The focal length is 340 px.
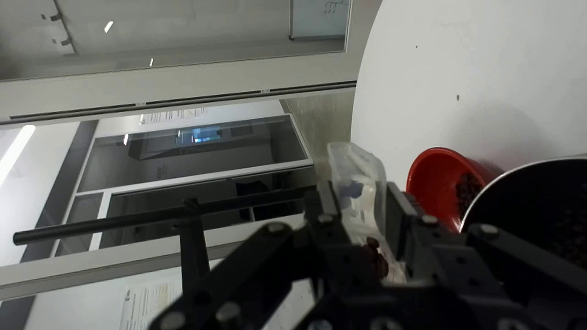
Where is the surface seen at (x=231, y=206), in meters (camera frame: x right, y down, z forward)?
(-0.143, 0.096, 0.785)

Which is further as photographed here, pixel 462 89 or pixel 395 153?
pixel 395 153

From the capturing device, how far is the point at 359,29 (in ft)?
5.438

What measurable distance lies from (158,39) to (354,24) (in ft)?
3.012

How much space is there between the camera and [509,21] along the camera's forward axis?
1.067 feet

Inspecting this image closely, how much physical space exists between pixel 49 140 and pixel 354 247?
10.126ft

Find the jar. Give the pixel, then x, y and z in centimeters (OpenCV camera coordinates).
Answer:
(360, 169), at (3.4, 0.2, 17.0)

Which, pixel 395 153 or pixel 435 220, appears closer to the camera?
pixel 435 220

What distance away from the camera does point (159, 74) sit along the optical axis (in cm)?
151.7

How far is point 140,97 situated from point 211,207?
3.244 feet

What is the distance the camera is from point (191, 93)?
61.79 inches

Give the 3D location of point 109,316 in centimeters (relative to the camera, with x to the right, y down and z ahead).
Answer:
(-69.7, 57.9, 128.2)

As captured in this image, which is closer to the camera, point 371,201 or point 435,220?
point 435,220

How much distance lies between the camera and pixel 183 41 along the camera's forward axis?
5.057 ft

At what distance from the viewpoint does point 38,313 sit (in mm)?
1293

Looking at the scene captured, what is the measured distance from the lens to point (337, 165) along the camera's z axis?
17.3 centimetres

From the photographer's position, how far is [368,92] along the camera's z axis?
66.2cm

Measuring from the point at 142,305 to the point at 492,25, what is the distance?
142.7 cm
